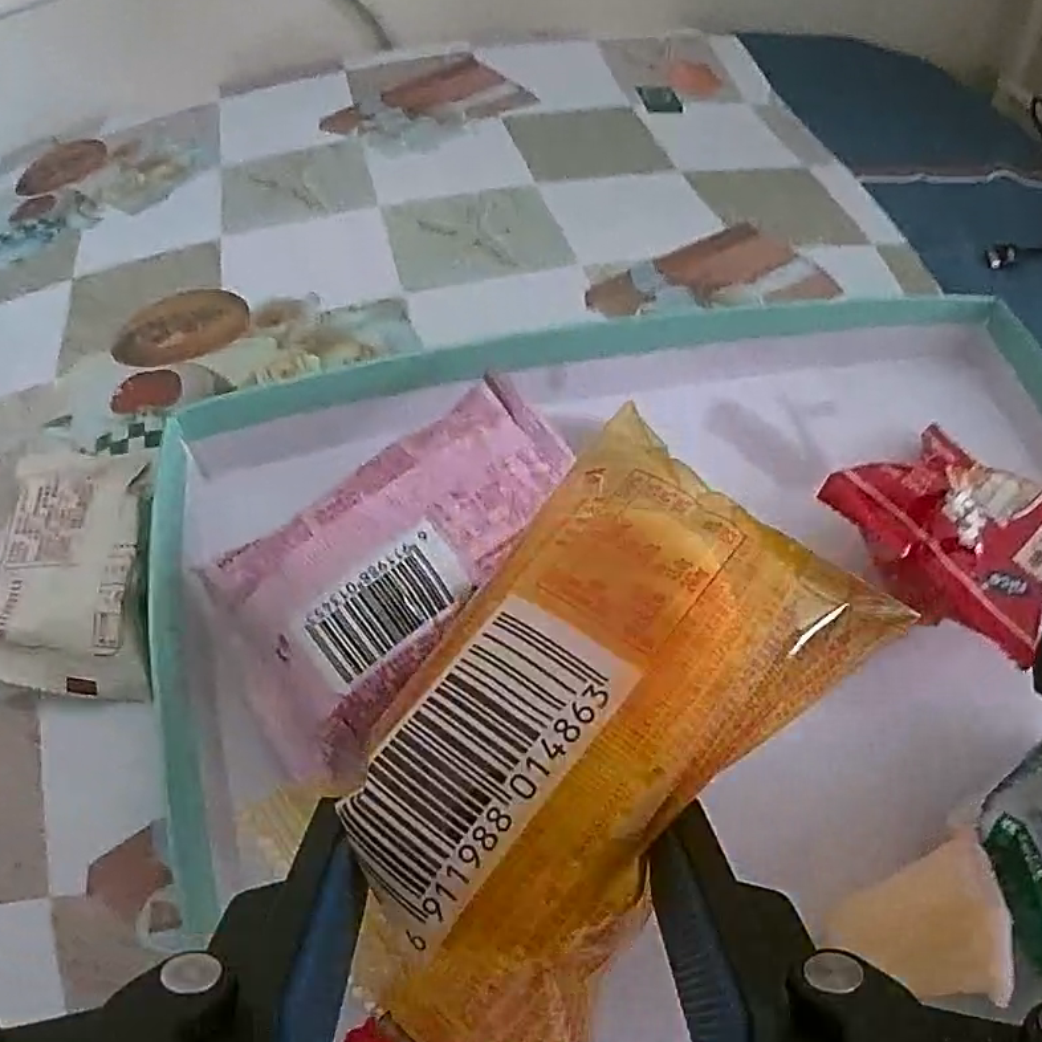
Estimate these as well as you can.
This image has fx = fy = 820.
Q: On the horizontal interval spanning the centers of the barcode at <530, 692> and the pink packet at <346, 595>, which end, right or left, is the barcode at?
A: right
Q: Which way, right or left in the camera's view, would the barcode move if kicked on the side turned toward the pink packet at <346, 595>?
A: right
